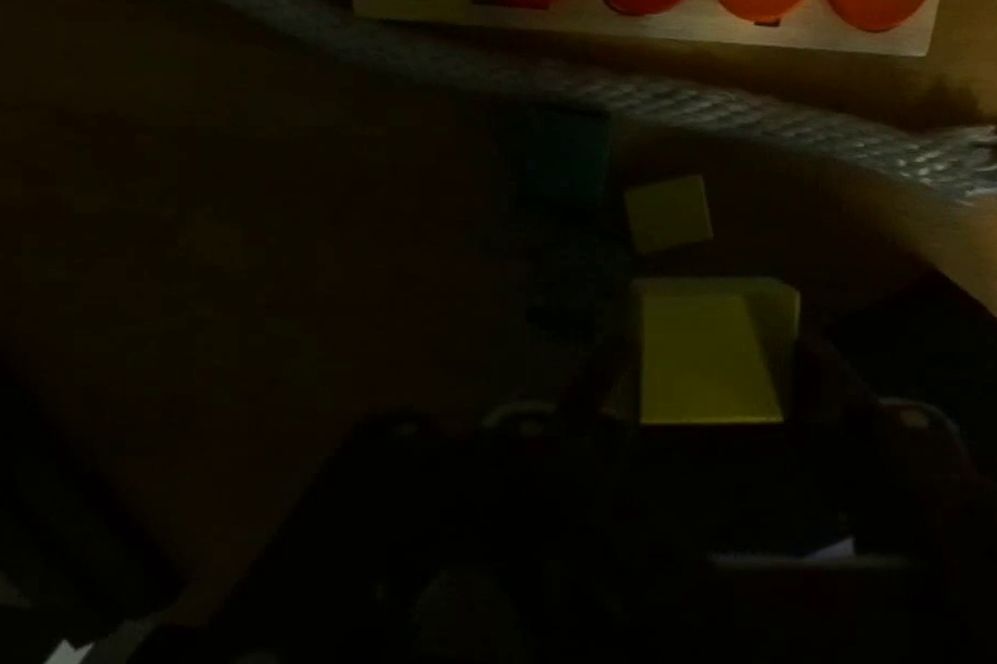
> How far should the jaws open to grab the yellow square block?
3 cm
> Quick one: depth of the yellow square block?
16 cm
